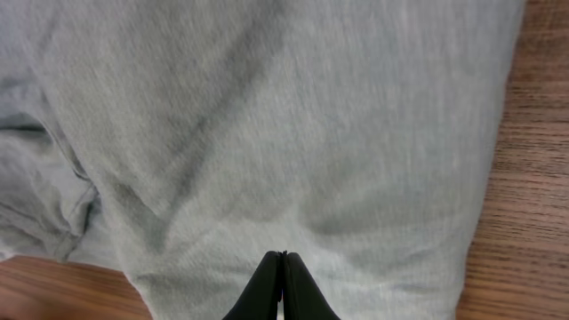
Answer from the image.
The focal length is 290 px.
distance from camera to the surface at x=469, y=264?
Approximately 12.6 cm.
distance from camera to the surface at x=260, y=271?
Approximately 7.5 cm.
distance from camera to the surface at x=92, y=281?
Approximately 24.7 cm.
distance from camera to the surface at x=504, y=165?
Approximately 10.1 cm.
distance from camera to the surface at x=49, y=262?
Approximately 25.5 cm.
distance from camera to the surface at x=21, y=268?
Approximately 28.1 cm.
